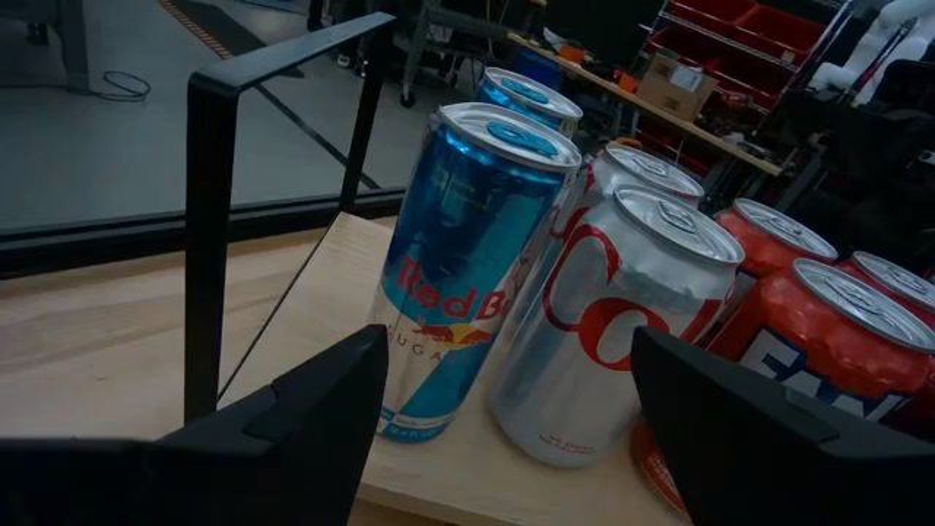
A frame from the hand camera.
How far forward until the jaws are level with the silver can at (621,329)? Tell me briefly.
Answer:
Roughly 6.0 centimeters ahead of the tips.
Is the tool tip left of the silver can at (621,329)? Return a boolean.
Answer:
true
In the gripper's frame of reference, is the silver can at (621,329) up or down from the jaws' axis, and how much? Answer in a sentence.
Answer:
Move 2.6 centimeters down.
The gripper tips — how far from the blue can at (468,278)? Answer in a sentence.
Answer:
I estimate 5.4 centimeters.
